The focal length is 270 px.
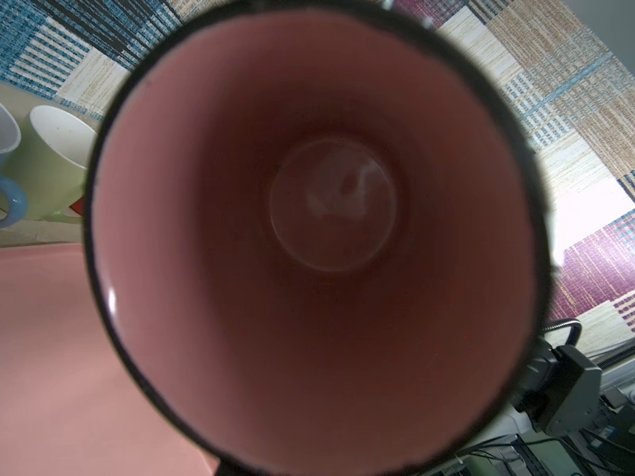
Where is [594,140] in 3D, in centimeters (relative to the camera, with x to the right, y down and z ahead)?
(59.6, -19.9, 64.3)

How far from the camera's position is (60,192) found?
258mm

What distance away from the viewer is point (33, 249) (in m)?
0.251

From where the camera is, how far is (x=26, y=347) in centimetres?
21.4

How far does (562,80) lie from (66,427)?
99.5 centimetres

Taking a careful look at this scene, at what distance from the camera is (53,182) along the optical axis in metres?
0.246

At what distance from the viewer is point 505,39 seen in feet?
2.151

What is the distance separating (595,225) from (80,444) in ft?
3.088

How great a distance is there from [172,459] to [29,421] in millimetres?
142

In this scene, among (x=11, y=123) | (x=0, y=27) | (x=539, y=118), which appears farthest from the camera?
(x=539, y=118)

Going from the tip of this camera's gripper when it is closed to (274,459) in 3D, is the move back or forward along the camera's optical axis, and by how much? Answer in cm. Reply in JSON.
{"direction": "back", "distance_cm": 4.2}

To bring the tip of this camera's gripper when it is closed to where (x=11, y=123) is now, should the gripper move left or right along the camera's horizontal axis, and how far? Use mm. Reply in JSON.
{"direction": "left", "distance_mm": 258}

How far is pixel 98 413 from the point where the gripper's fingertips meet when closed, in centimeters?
27.0

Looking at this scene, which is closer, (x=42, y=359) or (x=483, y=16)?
(x=42, y=359)

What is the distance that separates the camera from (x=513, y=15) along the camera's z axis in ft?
2.136

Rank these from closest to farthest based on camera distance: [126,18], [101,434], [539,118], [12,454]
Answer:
[12,454], [101,434], [126,18], [539,118]

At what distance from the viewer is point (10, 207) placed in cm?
19.0

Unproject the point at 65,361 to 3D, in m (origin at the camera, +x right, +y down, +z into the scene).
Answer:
(-0.244, 0.112, 0.235)

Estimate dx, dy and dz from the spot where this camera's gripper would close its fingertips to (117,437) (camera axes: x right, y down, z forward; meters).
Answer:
(-0.183, 0.133, 0.148)

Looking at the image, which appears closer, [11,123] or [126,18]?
[11,123]

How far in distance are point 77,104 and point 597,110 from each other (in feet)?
3.560

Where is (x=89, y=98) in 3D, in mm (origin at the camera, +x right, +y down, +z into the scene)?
(-452, -259, 475)

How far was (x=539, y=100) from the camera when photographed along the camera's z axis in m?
0.653

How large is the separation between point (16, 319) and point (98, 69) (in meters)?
0.451

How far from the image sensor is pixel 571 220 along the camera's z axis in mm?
659

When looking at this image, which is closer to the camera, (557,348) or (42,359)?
(42,359)

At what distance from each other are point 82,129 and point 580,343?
1010mm
